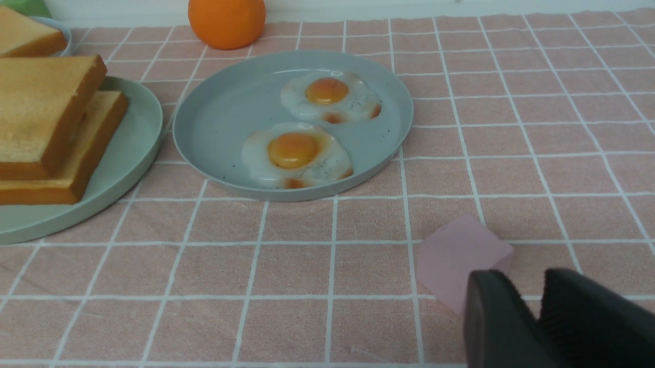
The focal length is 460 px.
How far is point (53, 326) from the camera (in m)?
0.261
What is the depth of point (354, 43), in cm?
48.2
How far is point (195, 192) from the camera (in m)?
0.333
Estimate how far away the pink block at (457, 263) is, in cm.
25.4
